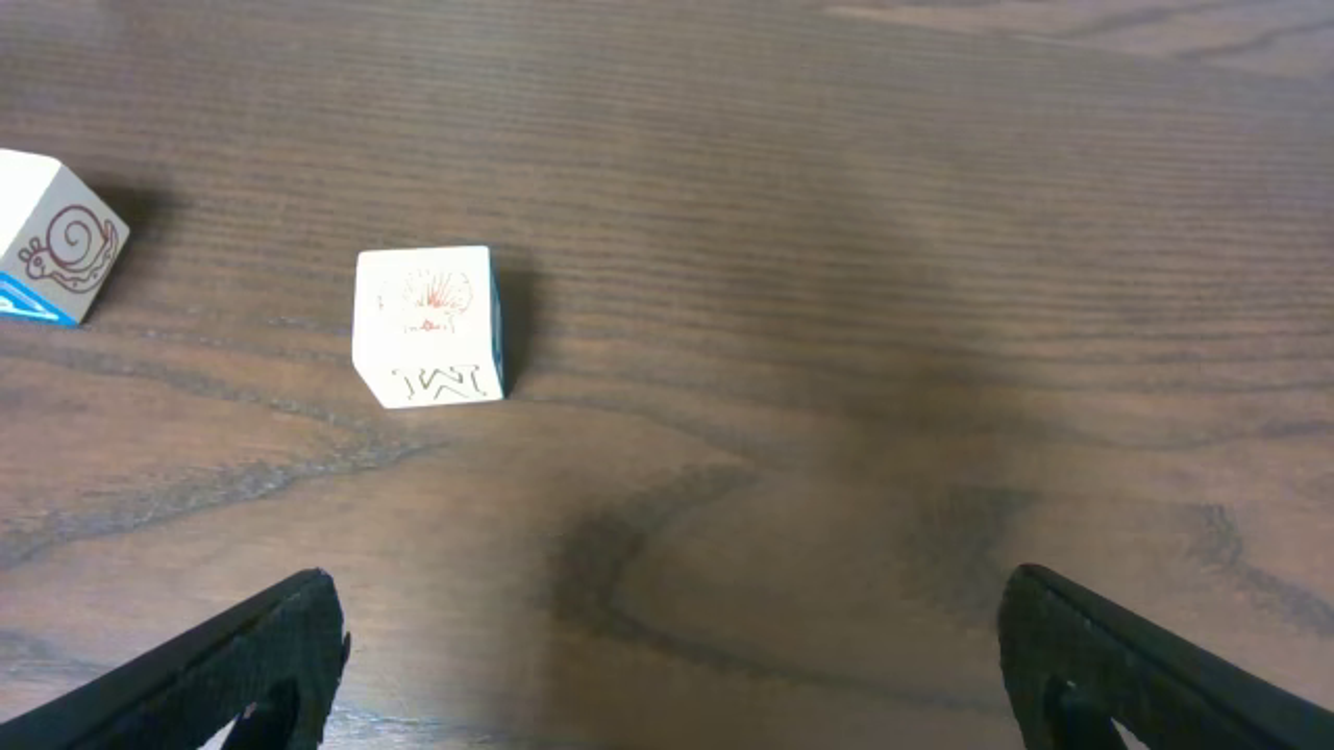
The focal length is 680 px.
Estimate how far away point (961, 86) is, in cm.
24.1
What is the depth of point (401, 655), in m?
0.150
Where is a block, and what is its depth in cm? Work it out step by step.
Position in the image: (63, 232)
Edges: (64, 167), (64, 323)
Apparent size = 323 - 167 = 156 px
Real size: about 3.8 cm
Depth = focal length * real size / apparent size = 680 * 3.8 / 156 = 16.6 cm
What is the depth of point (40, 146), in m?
0.191
